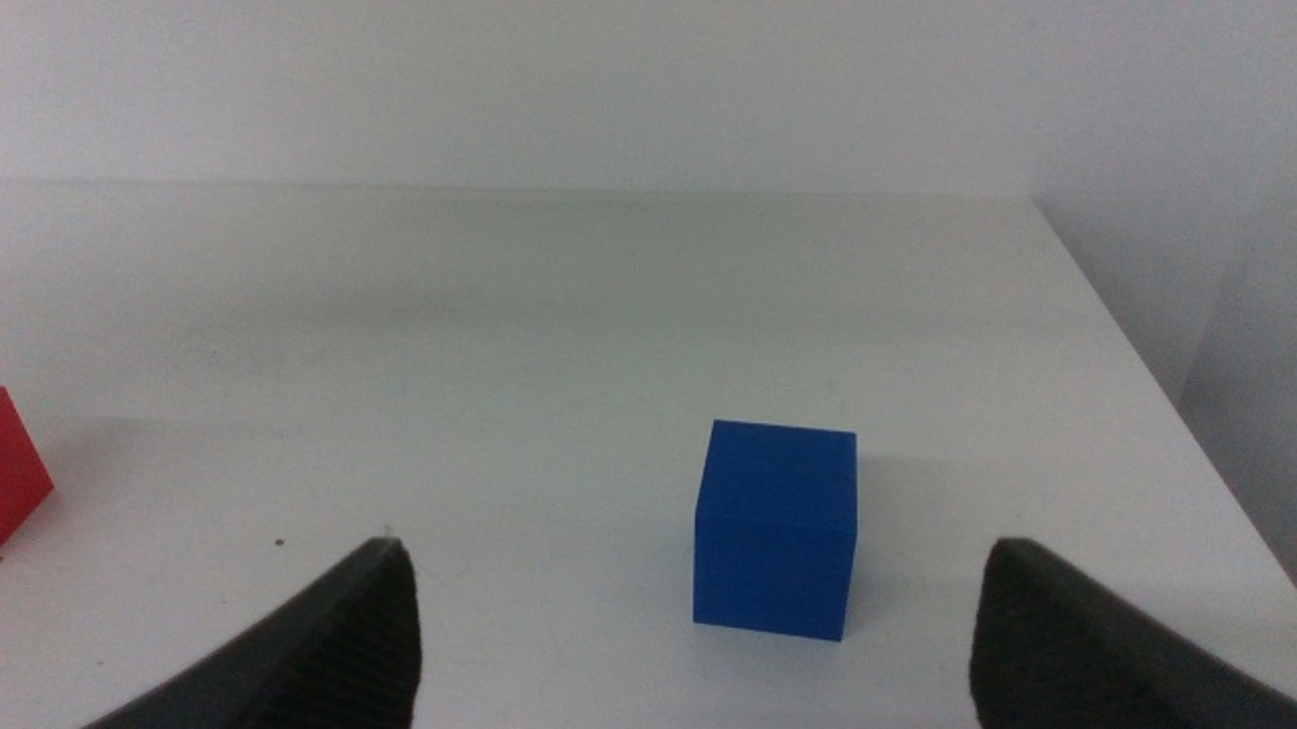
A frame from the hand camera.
[request] Planning a pinch grasp on the blue cube: how wide is it?
[reply] 4.8 centimeters.
[request] Please, the length of the blue cube?
[reply] 6.8 centimeters.
[request] Estimate the distance between the camera and the blue cube.
[reply] 27.9 centimeters.
